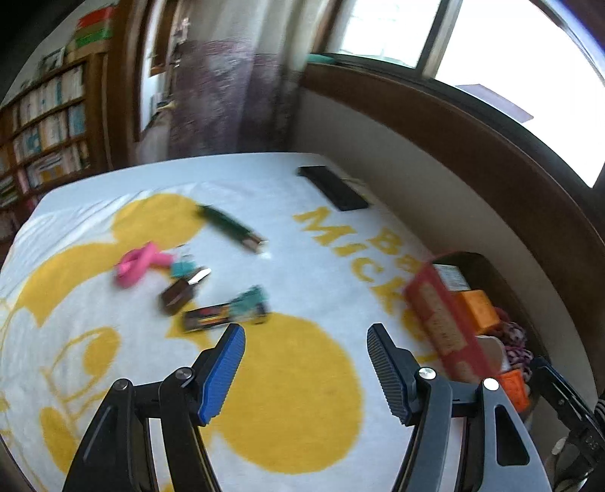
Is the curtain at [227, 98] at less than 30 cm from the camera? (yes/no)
No.
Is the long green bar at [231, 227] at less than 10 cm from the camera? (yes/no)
No.
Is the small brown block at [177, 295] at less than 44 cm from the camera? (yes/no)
Yes.
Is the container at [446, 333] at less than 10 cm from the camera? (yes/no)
No.
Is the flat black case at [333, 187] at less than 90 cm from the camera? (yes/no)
Yes.
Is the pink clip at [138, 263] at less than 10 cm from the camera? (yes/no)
No.
